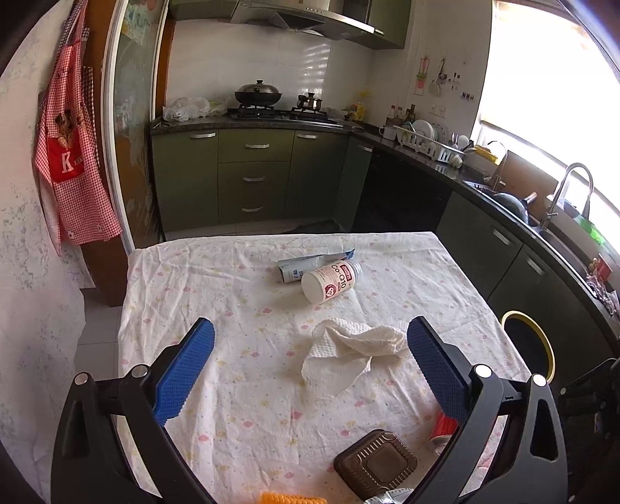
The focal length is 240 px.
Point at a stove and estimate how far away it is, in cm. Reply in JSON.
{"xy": [302, 116], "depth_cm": 148.2}
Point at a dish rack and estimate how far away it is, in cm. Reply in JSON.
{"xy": [410, 138], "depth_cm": 130.4}
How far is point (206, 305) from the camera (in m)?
0.30
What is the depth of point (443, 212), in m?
0.95
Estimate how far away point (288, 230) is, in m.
1.75
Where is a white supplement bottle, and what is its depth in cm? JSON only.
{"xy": [321, 284], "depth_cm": 30.5}
